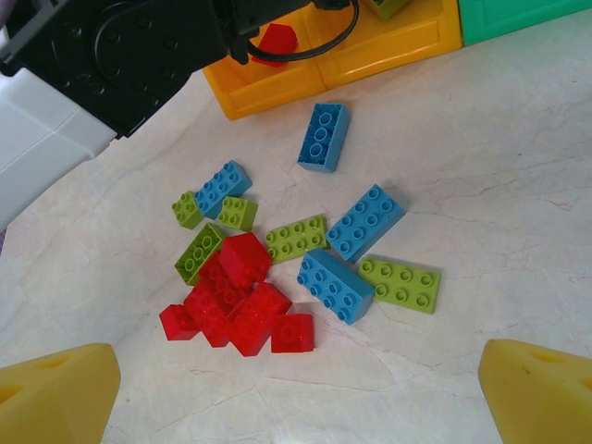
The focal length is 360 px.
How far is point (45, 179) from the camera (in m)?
0.18
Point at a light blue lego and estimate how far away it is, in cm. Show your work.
Pixel: (329, 120)
Opposite edges: (314, 170), (335, 104)
Size in the image = sqrt((335 - 314)^2 + (170 - 104)^2) = 69 px
Real size ≈ 6.6 cm
Distance = focal length * real size / size in the image = 360 * 6.6 / 69 = 34.4 cm
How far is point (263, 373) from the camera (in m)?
0.34
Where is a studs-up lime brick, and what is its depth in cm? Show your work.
Pixel: (403, 286)
Opposite edges: (361, 276), (437, 293)
Size in the image = sqrt((437 - 361)^2 + (293 - 276)^2) = 78 px
Real size ≈ 6.0 cm
Distance = focal length * real size / size in the image = 360 * 6.0 / 78 = 27.7 cm
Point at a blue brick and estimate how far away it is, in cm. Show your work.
Pixel: (375, 213)
Opposite edges: (337, 251), (390, 198)
Size in the image = sqrt((390 - 337)^2 + (251 - 198)^2) = 75 px
Real size ≈ 6.1 cm
Distance = focal length * real size / size in the image = 360 * 6.1 / 75 = 29.3 cm
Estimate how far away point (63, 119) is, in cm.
16.0
